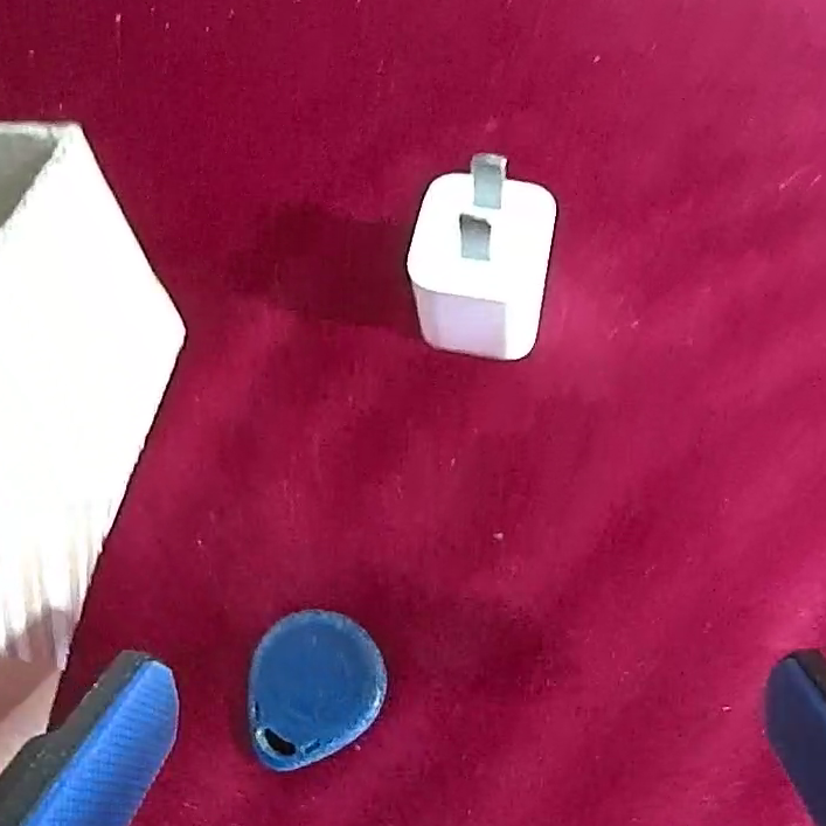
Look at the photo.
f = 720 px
Measure the width of the small white plug at pixel 485,231 from the image. A rough figure will do.
Answer: approximately 3 cm
How far from the camera would you say the small white plug at pixel 485,231 is? A rough figure will do.
Answer: approximately 12 cm
